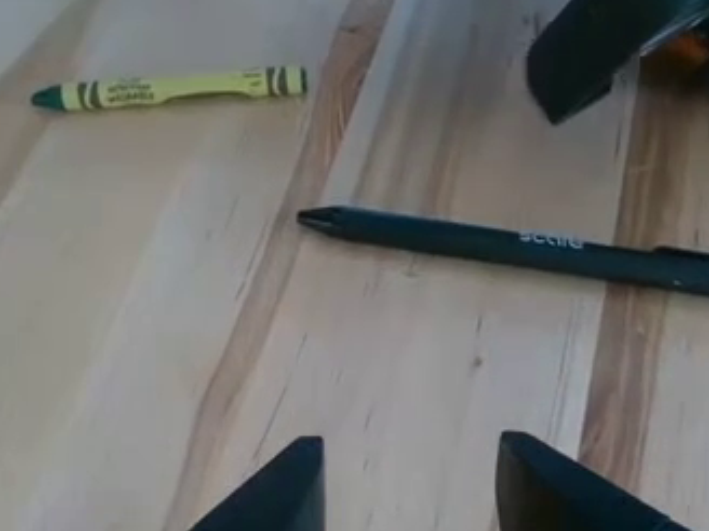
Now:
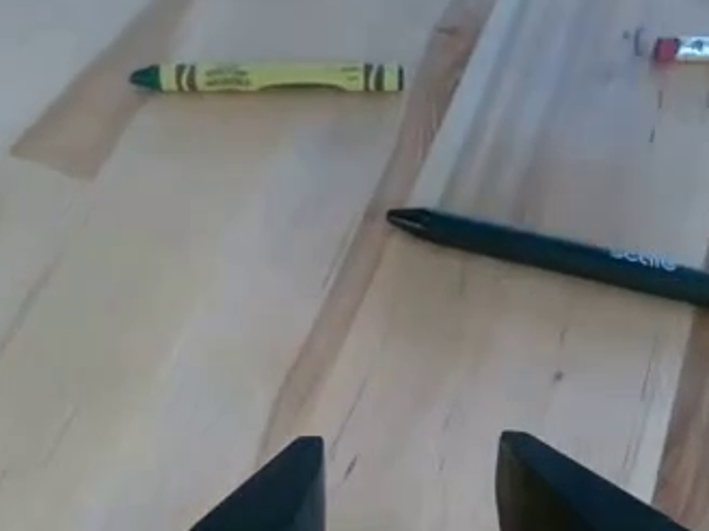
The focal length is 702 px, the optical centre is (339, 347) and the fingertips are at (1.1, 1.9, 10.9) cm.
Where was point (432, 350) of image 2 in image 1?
[354, 346]
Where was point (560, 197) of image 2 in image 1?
[471, 186]
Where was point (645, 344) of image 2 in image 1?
[560, 322]
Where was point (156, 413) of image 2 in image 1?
[82, 428]
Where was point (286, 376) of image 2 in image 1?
[209, 382]
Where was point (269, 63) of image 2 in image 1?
[170, 75]
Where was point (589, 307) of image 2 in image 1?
[504, 291]
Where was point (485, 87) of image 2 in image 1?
[389, 84]
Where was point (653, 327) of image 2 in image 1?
[568, 304]
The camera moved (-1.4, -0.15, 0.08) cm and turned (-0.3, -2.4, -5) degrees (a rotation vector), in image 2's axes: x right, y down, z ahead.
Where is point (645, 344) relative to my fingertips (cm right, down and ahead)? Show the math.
In image 1: (560, 322)
Lens distortion: small
Corrected for the turn = (560, 322) rotated by (0.3, 2.4, 5) degrees = (594, 339)
Disparity in x = 594 - 645 = -51 px
Pixels from centre = 594 - 339 = 255 px
Depth = (focal length * move right - pixels from centre * move ahead) / disparity = (702 * (-1.4) - 255 * 0.08) / (-51) = (-982.8 - 20.4) / (-51) = -1003.2 / (-51) = 19.7 cm
Right of the camera = (x - centre x) * depth / focal length = (645 - 339) * 19.7 / 702 = 8.6 cm
Down from the camera = (y - centre y) * depth / focal length = (344 - 347) * 19.7 / 702 = -0.1 cm
Offset = (right, down, depth) - fingertips = (8.6, -0.1, 19.7) - (1.1, 1.9, 10.9) = (7.5, -2.0, 8.8) cm
Between the fingers? no
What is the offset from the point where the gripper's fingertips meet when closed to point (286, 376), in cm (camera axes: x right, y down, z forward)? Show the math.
In image 1: (209, 382)
Lens distortion: small
Corrected for the turn = (209, 382) rotated by (0.3, 2.4, 5) degrees = (237, 368)
Disparity in x = 237 - 286 = -49 px
Pixels from centre = 237 - 339 = -102 px
Depth = (focal length * move right - pixels from centre * move ahead) / disparity = (702 * (-1.4) - (-102) * 0.08) / (-49) = (-982.8 - (-8.16)) / (-49) = -974.64 / (-49) = 19.9 cm
Right of the camera = (x - centre x) * depth / focal length = (286 - 339) * 19.9 / 702 = -1.5 cm
Down from the camera = (y - centre y) * depth / focal length = (376 - 347) * 19.9 / 702 = 0.8 cm
Offset = (right, down, depth) - fingertips = (-1.5, 0.8, 19.9) - (1.1, 1.9, 10.9) = (-2.6, -1.1, 9.0) cm
Between the fingers? no
